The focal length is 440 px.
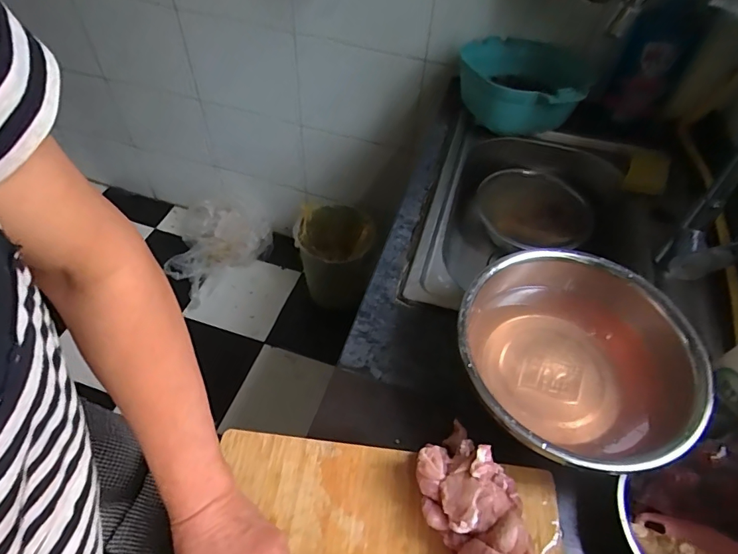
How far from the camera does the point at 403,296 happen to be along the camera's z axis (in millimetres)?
611

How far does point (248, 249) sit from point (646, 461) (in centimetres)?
122.4

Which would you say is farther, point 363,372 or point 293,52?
point 293,52

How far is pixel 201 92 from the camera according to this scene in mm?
1264

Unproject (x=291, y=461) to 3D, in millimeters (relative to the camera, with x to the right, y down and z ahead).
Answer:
(-82, 194, 463)

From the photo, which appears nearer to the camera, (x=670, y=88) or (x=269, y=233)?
(x=670, y=88)

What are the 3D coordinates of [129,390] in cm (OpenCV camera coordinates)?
(-17.8, 8.5, 32.7)

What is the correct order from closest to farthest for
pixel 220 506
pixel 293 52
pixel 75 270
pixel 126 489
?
pixel 75 270 < pixel 220 506 < pixel 126 489 < pixel 293 52

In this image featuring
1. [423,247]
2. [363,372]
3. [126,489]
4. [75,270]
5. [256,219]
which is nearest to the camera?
[75,270]

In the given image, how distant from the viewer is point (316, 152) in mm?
1251

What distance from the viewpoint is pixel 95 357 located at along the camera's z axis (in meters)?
0.31

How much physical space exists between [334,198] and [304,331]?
42.2cm

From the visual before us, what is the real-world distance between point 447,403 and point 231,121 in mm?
1114

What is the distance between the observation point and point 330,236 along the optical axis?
4.441 ft

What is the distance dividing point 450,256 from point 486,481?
21.99 inches

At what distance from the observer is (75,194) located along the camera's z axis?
25.5 cm

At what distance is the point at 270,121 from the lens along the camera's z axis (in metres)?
1.24

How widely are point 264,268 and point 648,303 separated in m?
1.20

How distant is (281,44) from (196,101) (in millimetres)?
380

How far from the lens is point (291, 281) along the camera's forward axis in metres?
1.48

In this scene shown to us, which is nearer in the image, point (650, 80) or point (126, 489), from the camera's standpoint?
point (126, 489)

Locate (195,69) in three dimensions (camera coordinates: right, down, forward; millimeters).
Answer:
(-480, -574, 1216)

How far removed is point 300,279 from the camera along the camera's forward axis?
1468mm
